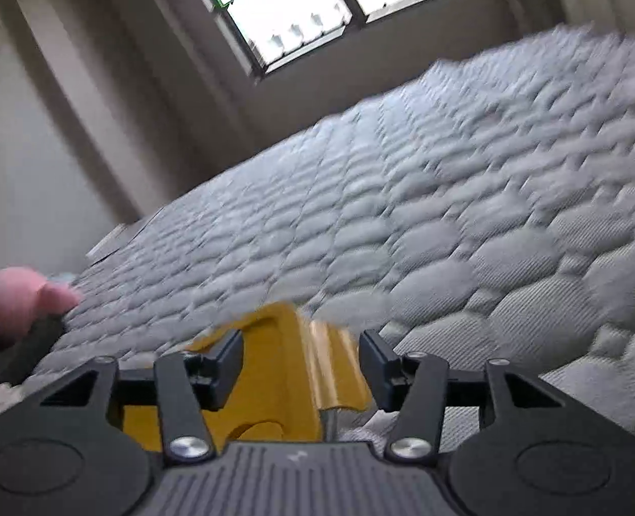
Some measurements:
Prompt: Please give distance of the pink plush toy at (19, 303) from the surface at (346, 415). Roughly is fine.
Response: Around 0.99 m, point to point.

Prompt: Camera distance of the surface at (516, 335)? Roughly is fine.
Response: About 0.21 m.

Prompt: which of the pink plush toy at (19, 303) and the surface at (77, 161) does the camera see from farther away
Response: Looks like the surface at (77, 161).

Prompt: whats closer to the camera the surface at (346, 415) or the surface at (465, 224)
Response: The surface at (346, 415), I think.

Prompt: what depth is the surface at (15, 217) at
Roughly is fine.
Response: Somewhere near 1.10 m.

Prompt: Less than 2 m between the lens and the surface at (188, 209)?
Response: Yes.

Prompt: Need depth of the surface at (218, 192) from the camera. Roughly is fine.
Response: The surface at (218, 192) sits about 1.07 m away.

